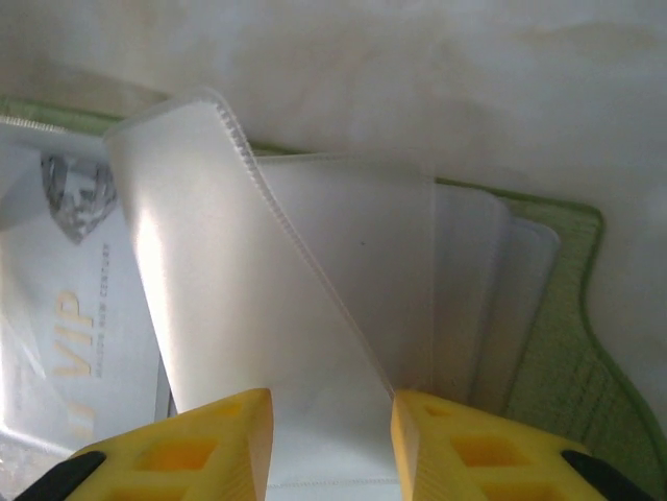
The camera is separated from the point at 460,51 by 3.2 inches.
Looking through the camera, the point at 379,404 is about 3.8 inches away.
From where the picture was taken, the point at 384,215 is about 3.5 inches away.
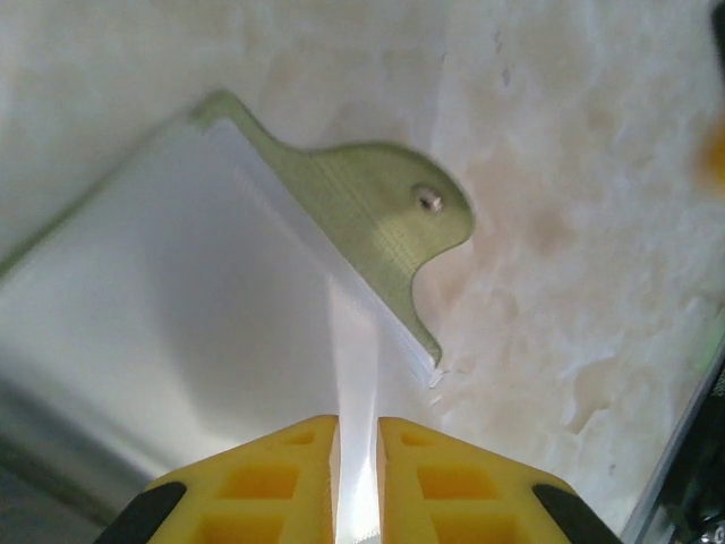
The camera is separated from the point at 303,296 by 5.0 inches.
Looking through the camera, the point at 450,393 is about 6.2 inches away.
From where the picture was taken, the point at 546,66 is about 7.5 inches away.
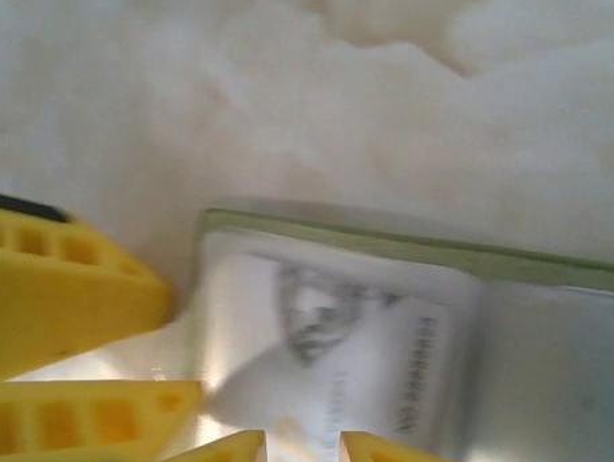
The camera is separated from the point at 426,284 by 4.3 inches.
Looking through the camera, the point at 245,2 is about 5.5 inches away.
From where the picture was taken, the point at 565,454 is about 3.9 inches away.
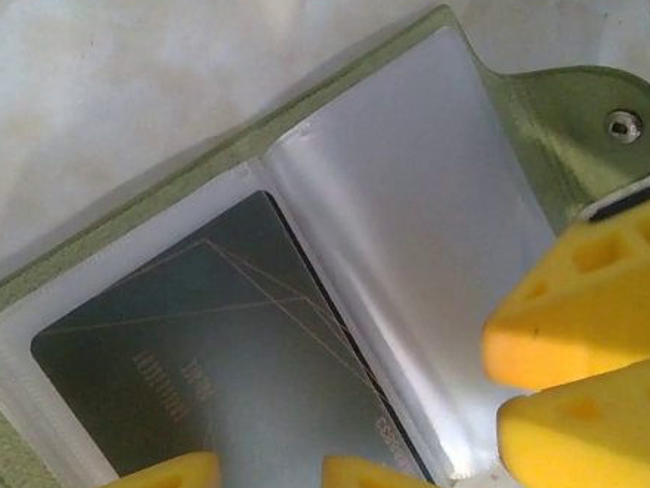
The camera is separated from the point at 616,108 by 6.7 inches.
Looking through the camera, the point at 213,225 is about 4.6 inches away.
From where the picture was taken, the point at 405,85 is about 6.3 inches away.
